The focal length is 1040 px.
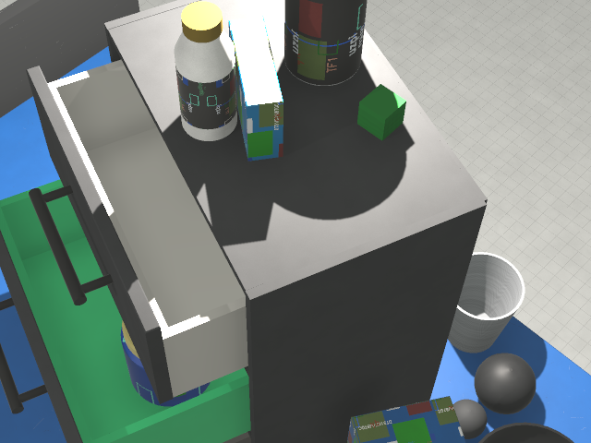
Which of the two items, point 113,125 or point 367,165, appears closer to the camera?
point 367,165

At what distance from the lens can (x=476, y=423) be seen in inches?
43.60

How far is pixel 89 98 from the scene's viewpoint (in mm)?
945

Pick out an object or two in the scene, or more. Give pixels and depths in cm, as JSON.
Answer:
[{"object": "ball", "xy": [470, 417], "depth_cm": 110.7}, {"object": "cup", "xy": [486, 299], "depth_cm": 120.8}]

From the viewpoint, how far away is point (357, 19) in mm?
826

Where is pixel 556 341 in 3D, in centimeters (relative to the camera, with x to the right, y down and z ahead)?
(55.3, 25.6, 220.4)

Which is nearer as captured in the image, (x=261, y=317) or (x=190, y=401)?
(x=261, y=317)

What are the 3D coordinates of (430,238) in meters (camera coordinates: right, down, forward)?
(0.106, 0.013, 0.812)

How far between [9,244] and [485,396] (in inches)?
20.55

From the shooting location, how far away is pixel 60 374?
35.65 inches

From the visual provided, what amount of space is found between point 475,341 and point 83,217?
490 mm

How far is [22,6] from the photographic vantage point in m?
1.30

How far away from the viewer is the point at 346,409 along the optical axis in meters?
1.01

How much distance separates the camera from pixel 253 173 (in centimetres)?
82.4

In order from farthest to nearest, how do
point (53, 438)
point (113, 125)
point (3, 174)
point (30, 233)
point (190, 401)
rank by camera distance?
point (3, 174), point (53, 438), point (30, 233), point (113, 125), point (190, 401)

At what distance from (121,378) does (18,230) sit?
18.4 centimetres

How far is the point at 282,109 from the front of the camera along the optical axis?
0.79 metres

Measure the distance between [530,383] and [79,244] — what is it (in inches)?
19.81
